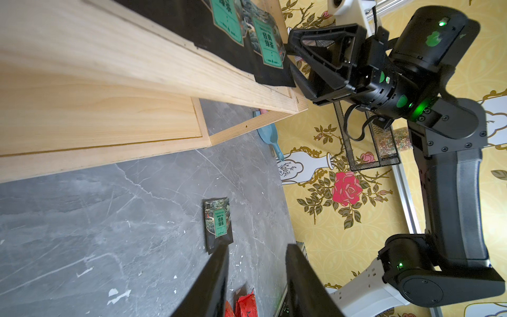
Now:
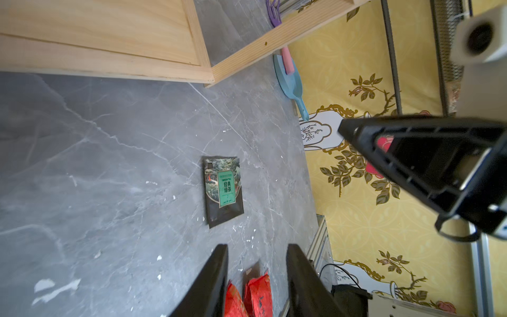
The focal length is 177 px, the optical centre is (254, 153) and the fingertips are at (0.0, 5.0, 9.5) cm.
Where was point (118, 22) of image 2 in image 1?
[156, 122]
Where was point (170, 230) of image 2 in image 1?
[181, 256]
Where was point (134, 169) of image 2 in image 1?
[161, 213]
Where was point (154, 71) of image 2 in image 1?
[174, 148]
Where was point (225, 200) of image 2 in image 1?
[219, 232]
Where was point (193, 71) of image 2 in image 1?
[198, 141]
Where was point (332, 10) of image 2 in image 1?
[283, 115]
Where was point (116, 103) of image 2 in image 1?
[151, 170]
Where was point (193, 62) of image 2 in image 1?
[197, 135]
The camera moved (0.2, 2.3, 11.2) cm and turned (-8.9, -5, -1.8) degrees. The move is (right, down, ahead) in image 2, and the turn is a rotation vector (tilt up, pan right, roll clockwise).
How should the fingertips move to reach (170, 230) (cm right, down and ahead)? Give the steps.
Same point in image 1: (181, 256)
Lens distortion: small
Corrected for the turn = (181, 256) rotated by (8.9, 5, 1.8) degrees = (200, 218)
Shift in x = 200 − 170 = 30 px
Pixels from centre = 200 − 254 = -54 px
Depth = (focal length × move right − pixels from centre × move ahead) / shift = (177 × 0.2 − (-54) × 11.2) / 30 = (35.4 − (-604.8)) / 30 = 640.2 / 30 = 21.3 cm
Right of the camera ≈ -10.2 cm
Down from the camera ≈ 8.6 cm
From the fingertips = (right, down, depth) − fingertips = (-10.2, 8.6, 21.3) − (0.0, 5.0, 9.5) = (-10.2, 3.6, 11.8) cm
Between the fingers? no
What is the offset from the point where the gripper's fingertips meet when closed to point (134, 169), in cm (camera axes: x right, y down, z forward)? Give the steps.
Same point in image 1: (161, 213)
Lens distortion: small
Corrected for the turn = (161, 213) rotated by (8.9, 5, 1.8) degrees = (182, 179)
Shift in x = 182 − 134 = 48 px
Pixels from centre = 182 − 254 = -72 px
Depth = (focal length × move right − pixels from centre × move ahead) / shift = (177 × 0.2 − (-72) × 11.2) / 48 = (35.4 − (-806.4)) / 48 = 841.8 / 48 = 17.5 cm
Right of the camera = (x − centre x) × depth / focal length = (134 − 254) × 17.5 / 177 = -11.9 cm
Down from the camera = (y − centre y) × depth / focal length = (169 − 153) × 17.5 / 177 = 1.6 cm
From the fingertips = (right, down, depth) − fingertips = (-11.9, 1.6, 17.5) − (0.0, 5.0, 9.5) = (-11.9, -3.4, 8.0) cm
Between the fingers? no
